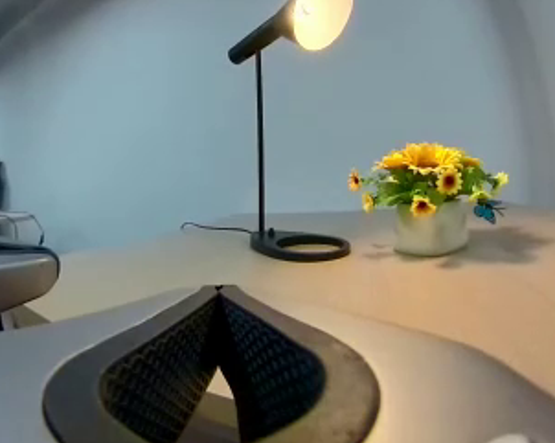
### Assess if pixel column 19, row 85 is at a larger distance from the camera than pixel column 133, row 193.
Yes

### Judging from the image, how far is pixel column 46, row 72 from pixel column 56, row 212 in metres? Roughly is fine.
1.2 metres

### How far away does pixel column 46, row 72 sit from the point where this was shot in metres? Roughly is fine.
1.5 metres

